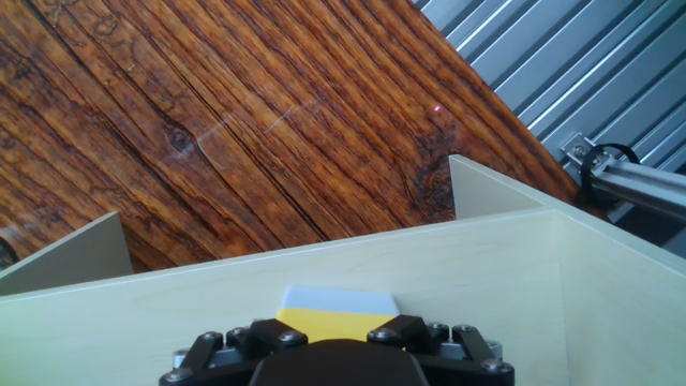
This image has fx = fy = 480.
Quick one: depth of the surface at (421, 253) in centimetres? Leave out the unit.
29.6
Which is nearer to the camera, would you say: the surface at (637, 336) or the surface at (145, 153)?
surface at (637, 336)
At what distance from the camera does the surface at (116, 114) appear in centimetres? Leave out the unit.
52.9
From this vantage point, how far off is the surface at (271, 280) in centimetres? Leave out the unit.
29.9
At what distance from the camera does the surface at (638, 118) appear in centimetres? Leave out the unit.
54.9
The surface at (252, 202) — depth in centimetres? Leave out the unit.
55.3
